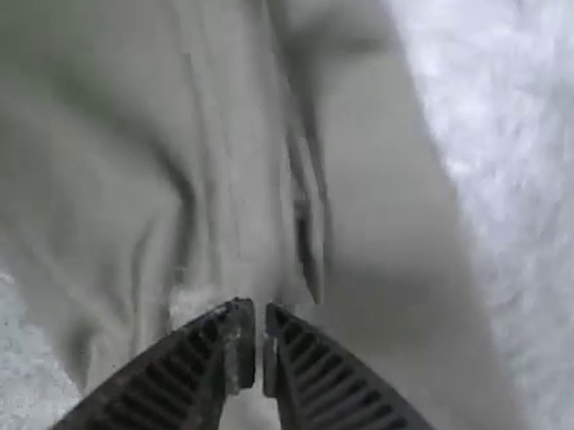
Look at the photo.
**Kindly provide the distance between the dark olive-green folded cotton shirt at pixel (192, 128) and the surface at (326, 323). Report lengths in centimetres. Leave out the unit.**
6.6

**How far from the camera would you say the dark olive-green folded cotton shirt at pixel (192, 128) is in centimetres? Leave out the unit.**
15.3

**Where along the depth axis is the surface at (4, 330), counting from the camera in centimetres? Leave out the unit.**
17.4

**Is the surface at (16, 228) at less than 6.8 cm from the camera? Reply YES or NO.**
NO

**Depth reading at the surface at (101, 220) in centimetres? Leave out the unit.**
15.6

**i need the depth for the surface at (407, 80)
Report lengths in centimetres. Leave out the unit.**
15.6

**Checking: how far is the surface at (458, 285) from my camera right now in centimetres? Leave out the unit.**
16.8

